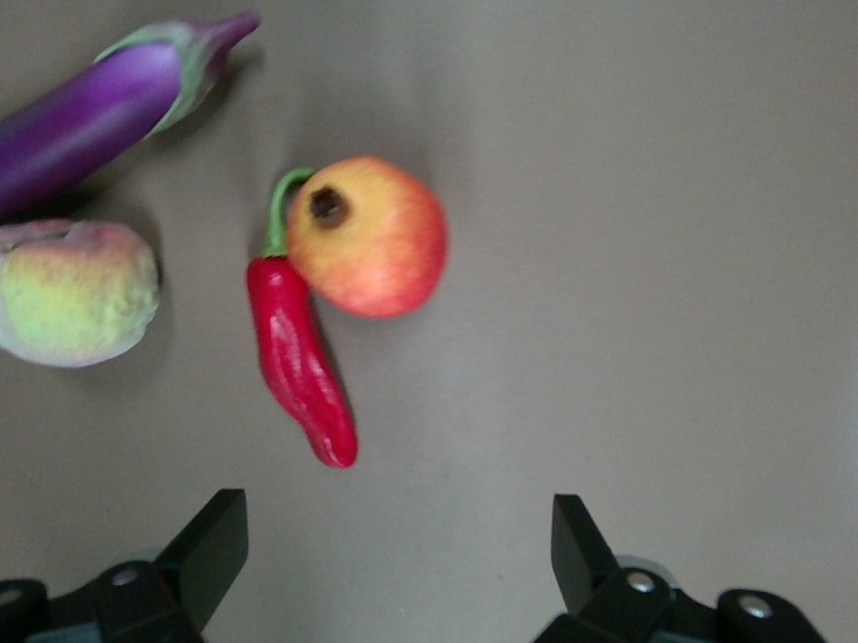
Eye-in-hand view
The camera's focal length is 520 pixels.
In the direction the gripper is pointing, how far off is the peach located at (74, 291)?
[1] 0.12 meters
[2] 0.07 meters
[3] 0.04 meters
[4] 0.20 meters
Answer: [2] 0.07 meters
Before grasping the chili pepper located at (302, 363), what lateral and vertical alignment move is needed?
[1] right by 0.06 meters, down by 0.03 meters
[2] left by 0.06 meters, down by 0.03 meters
[3] left by 0.06 meters, up by 0.03 meters
[4] right by 0.06 meters, up by 0.03 meters
Answer: [3] left by 0.06 meters, up by 0.03 meters
is the peach located at (74, 291) more right than the gripper fingers
[1] Yes
[2] No
Answer: [2] No
how much up/down does the arm need to go, in the end effector's frame, to face the pomegranate located at (365, 235) straight on
[1] up by 0.10 meters
[2] down by 0.10 meters
Answer: [1] up by 0.10 meters
Estimate how far the eggplant located at (109, 114) sits to the left or right of the gripper tips.
[1] left by 0.14 meters
[2] right by 0.14 meters
Answer: [1] left by 0.14 meters
Estimate how much forward motion is left before the fingertips draw even with the eggplant located at (109, 114).
[1] 0.08 meters
[2] 0.14 meters
Answer: [1] 0.08 meters
